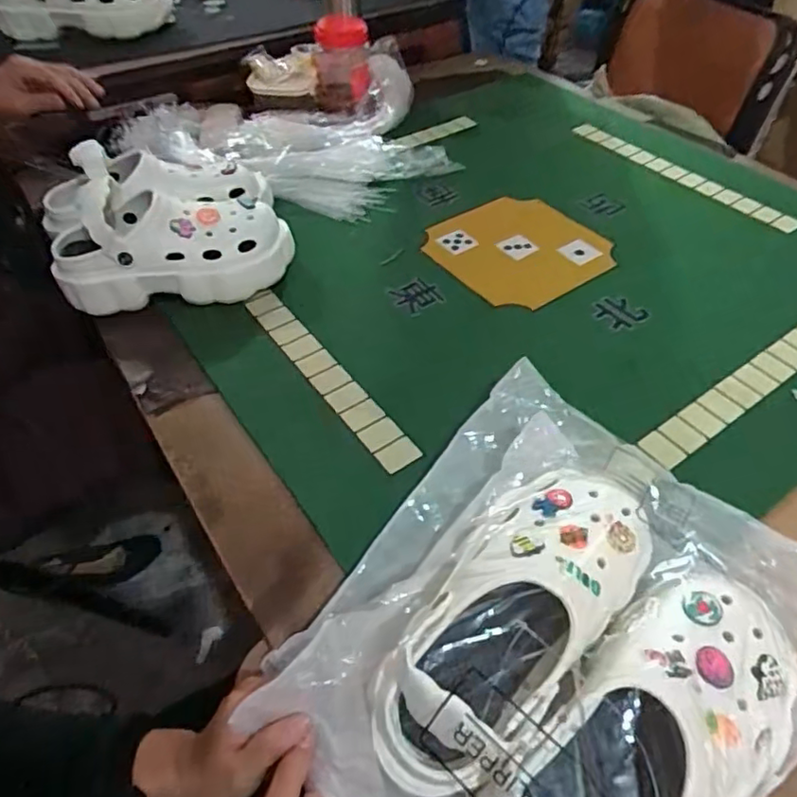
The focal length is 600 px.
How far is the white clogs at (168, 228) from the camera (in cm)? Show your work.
Edges: (44, 227), (289, 228)
True size ≈ 29.8 cm
Apparent size = √((289 − 44)² + (228 − 227)²) = 245 px
Distance from the camera = focal length × true size ÷ apparent size = 600 × 29.8 ÷ 245 = 73.0 cm
